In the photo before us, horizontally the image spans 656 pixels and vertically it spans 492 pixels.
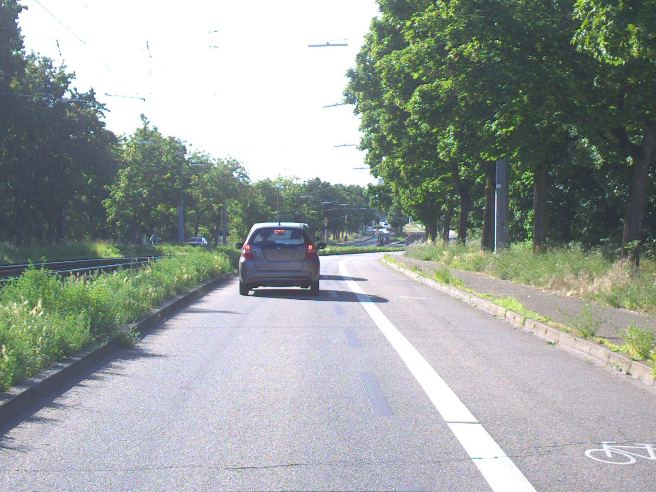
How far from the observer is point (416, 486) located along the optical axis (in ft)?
26.9

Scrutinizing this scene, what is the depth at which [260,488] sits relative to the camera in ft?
26.0

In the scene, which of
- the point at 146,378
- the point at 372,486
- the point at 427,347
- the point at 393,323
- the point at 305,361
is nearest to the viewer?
the point at 372,486

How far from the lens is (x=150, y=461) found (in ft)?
28.7

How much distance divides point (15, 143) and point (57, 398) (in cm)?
6008

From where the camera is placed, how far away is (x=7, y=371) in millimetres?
10918

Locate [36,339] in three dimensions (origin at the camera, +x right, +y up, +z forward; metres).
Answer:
(-2.75, -0.87, 13.24)

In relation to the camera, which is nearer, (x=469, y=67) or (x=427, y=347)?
(x=427, y=347)

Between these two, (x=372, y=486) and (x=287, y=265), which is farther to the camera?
(x=287, y=265)

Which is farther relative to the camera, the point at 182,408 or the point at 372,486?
the point at 182,408

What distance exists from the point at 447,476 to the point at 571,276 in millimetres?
21226

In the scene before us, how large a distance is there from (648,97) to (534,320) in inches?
288

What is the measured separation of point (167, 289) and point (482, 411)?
12557mm

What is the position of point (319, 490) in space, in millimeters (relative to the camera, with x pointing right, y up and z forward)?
(-46, -1369, 7914)

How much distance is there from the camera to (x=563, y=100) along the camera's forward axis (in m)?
29.2

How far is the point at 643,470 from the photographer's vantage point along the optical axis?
29.3 feet

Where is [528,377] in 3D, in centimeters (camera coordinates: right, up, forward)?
(199, -130, 1395)

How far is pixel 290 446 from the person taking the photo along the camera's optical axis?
30.6 ft

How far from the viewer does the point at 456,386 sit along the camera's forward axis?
12.9 metres

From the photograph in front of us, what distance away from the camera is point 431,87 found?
30288mm

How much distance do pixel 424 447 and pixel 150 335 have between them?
25.7ft

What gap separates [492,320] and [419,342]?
524 cm

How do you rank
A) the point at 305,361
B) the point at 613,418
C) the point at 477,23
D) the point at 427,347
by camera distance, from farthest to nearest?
the point at 477,23, the point at 427,347, the point at 305,361, the point at 613,418
